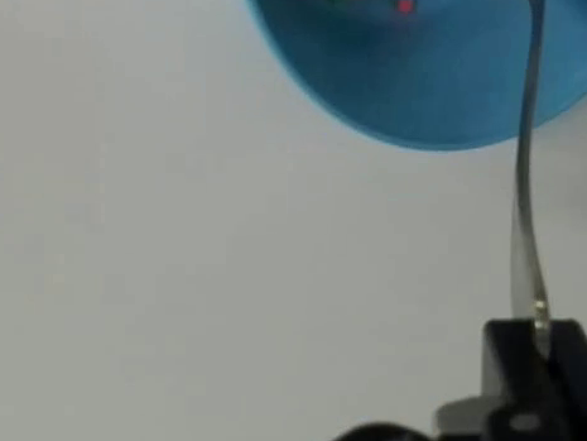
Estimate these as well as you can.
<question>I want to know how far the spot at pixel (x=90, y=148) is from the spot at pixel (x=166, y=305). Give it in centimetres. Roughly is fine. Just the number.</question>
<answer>7</answer>
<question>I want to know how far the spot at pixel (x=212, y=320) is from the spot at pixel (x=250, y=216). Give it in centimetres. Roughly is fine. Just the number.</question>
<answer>5</answer>
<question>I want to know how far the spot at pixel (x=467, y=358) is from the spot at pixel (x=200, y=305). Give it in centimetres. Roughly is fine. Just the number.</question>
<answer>16</answer>
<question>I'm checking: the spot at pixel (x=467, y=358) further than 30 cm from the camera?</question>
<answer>yes</answer>
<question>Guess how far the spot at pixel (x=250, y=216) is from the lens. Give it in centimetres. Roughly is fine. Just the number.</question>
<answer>37</answer>
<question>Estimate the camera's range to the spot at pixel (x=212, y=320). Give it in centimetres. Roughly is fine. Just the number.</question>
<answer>39</answer>
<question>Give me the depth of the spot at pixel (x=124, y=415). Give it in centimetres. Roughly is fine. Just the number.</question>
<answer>39</answer>
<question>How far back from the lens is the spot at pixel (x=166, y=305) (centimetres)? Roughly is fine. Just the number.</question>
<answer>37</answer>
